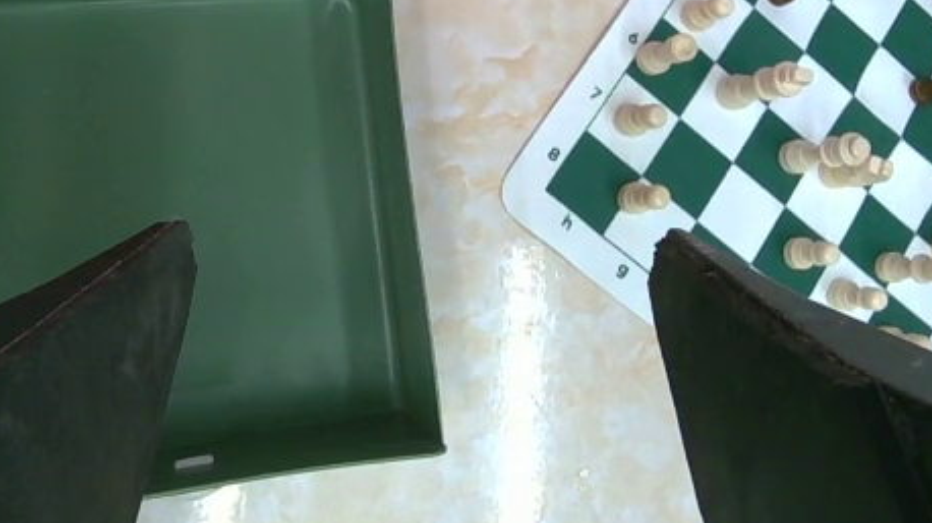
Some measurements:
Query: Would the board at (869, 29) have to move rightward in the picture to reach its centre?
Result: no
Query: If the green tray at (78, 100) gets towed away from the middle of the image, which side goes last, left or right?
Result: right
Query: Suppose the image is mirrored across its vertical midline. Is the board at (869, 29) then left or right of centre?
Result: left
